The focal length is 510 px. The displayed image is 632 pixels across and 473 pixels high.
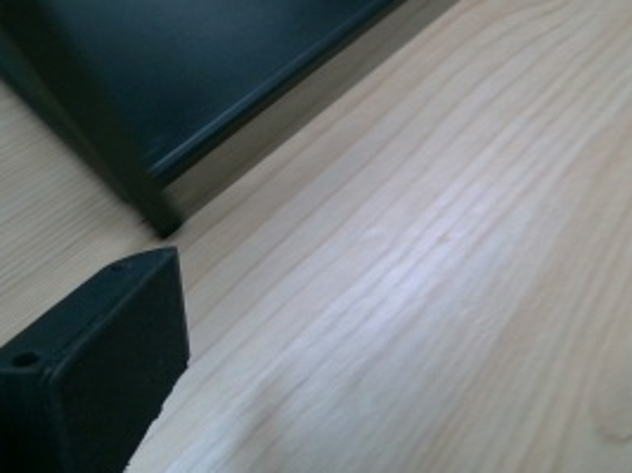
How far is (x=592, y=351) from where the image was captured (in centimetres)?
14.8

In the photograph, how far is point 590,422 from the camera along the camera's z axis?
0.139 m

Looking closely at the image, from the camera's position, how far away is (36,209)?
0.181 metres

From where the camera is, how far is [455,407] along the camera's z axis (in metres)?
0.143

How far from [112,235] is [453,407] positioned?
4.77 inches

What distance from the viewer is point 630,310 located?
0.154 metres

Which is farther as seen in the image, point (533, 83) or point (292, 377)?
point (533, 83)

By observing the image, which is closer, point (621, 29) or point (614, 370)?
point (614, 370)

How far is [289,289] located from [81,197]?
8.1 cm

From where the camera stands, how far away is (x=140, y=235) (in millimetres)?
176

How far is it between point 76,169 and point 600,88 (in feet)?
0.668

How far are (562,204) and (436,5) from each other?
113 mm

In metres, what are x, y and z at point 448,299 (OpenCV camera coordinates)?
(0.042, 0.020, 0.158)

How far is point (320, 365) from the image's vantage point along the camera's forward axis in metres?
0.151

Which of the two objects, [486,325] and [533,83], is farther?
[533,83]

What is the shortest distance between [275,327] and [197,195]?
0.056 m

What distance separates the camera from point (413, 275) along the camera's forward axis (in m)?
0.162

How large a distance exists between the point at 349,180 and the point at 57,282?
3.92 inches

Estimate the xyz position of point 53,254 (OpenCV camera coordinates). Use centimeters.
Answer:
(-8.4, 0.6, 17.2)

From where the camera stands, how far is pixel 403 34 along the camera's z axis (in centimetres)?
21.8

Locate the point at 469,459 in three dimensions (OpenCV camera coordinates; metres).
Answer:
(0.042, 0.061, 0.136)
